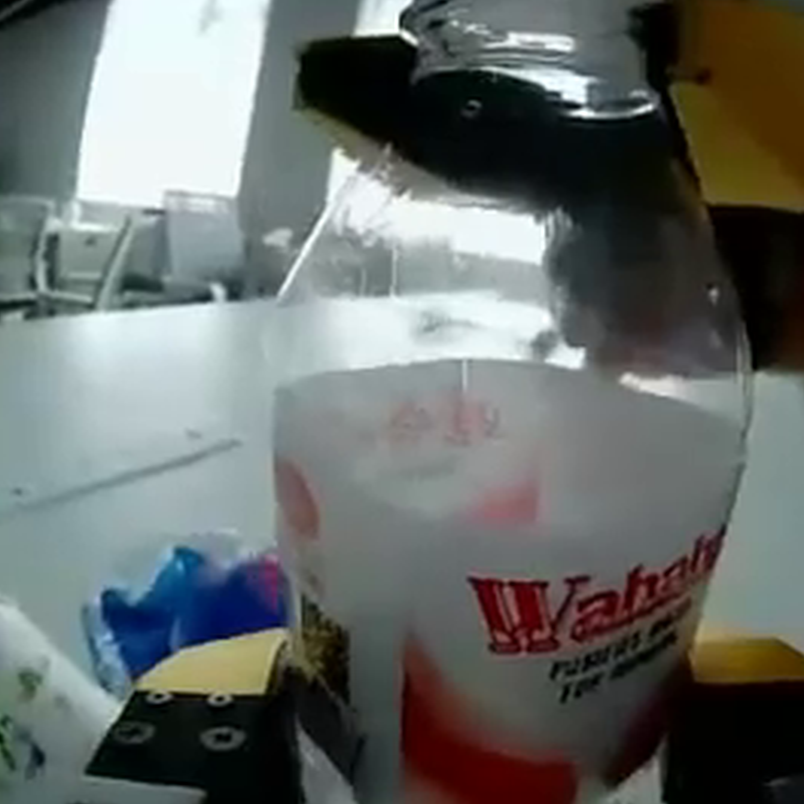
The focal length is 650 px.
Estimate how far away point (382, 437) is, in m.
0.07
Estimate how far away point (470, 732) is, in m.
0.07
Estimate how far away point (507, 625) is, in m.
0.07
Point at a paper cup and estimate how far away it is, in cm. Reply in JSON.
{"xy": [4, 698], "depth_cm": 16.1}
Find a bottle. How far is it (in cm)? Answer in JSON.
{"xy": [510, 360], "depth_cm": 6.8}
